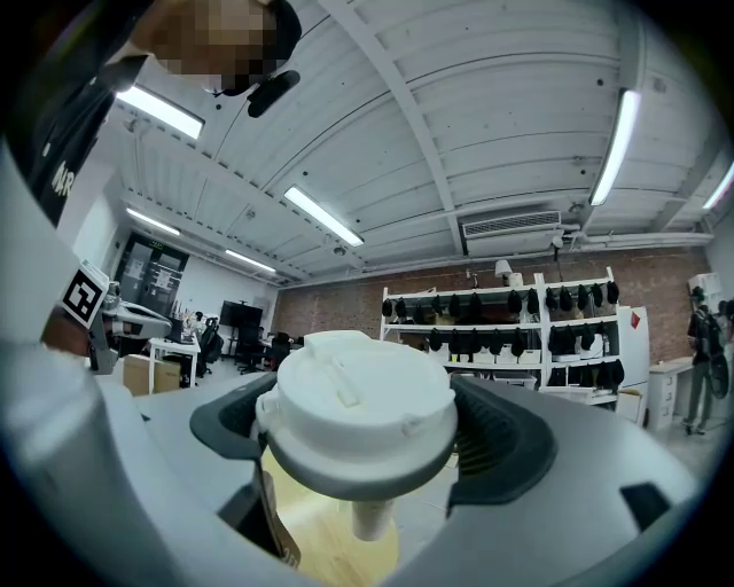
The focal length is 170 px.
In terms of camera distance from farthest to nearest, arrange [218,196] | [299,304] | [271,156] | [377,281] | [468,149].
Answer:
[299,304] → [377,281] → [218,196] → [271,156] → [468,149]

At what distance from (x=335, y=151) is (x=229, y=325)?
16.996ft

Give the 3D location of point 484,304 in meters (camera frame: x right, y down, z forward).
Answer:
(1.659, 0.180, 2.141)

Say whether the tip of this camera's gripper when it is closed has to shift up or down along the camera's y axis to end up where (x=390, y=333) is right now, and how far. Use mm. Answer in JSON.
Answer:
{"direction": "down", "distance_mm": 673}

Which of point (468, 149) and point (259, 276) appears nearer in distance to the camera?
point (468, 149)

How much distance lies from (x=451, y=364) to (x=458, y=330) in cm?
39.3

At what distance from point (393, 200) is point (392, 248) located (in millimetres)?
1195

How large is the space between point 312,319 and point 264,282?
2.464 m

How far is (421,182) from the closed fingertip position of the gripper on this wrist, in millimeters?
2158

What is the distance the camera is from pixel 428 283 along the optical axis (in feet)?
9.503

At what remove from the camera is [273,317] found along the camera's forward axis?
215.97 inches

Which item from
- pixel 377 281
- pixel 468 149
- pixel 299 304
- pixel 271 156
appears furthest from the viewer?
pixel 299 304

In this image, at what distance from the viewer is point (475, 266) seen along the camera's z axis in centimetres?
250.4

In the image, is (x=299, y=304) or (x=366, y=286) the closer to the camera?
(x=366, y=286)

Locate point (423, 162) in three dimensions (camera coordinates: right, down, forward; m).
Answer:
(0.590, -1.303, 1.468)

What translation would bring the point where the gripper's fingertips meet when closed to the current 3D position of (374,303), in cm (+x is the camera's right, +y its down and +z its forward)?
(18.9, 18.0, 330.3)

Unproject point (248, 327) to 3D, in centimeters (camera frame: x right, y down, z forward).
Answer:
(-297.8, 91.6, 391.0)

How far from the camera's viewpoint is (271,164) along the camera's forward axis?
1582 mm

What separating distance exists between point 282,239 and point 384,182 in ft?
7.727

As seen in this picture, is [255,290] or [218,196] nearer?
[218,196]

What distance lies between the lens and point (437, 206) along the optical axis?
6.674 ft

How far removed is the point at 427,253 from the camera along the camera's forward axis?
3191mm

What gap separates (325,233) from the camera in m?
2.888

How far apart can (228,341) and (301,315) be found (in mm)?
2394

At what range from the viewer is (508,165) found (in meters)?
1.224

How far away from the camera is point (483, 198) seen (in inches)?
68.22

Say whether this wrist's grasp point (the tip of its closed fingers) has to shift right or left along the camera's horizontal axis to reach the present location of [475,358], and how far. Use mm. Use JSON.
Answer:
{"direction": "right", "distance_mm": 1234}
